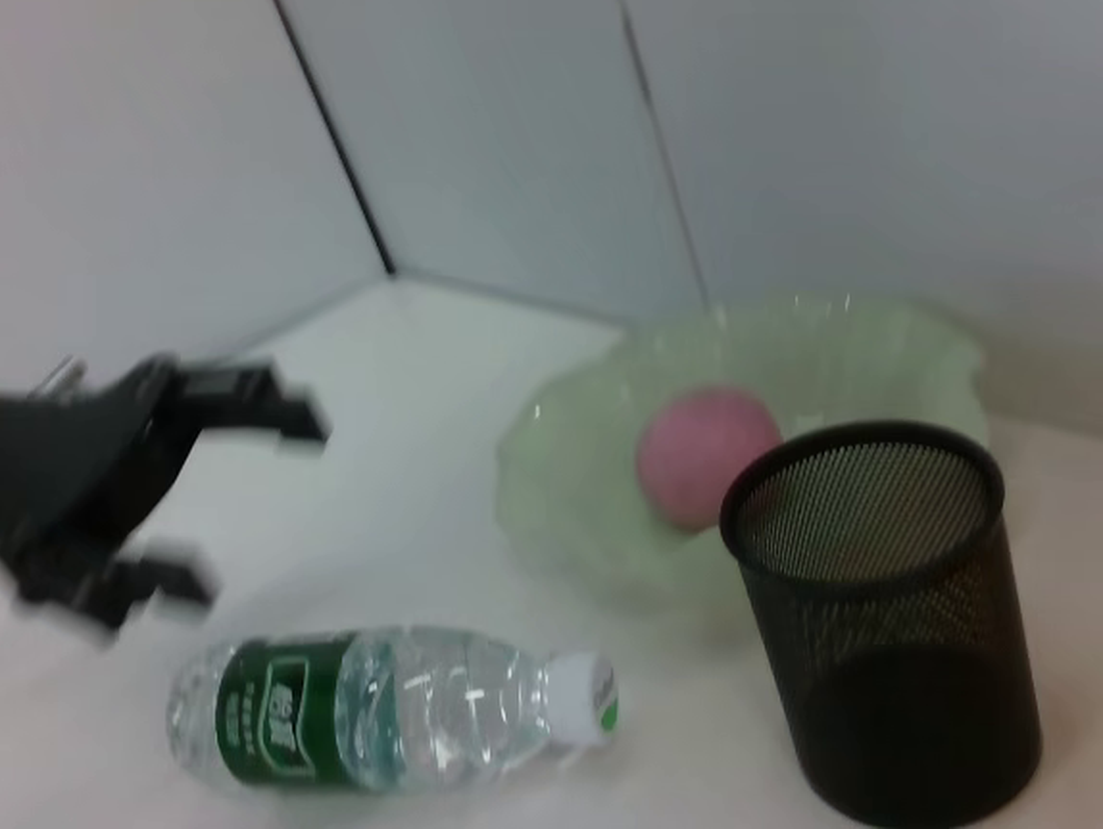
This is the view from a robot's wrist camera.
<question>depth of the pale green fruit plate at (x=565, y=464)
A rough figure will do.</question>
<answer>The depth is 57 cm.</answer>
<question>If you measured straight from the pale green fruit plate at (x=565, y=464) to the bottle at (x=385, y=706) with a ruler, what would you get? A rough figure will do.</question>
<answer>Estimated: 18 cm.</answer>
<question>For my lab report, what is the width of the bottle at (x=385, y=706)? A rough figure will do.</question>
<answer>About 6 cm, judging by the image.</answer>
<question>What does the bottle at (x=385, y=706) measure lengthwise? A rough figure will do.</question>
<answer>18 cm, roughly.</answer>
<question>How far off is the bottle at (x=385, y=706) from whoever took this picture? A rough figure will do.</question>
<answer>Roughly 43 cm from the viewpoint.</answer>
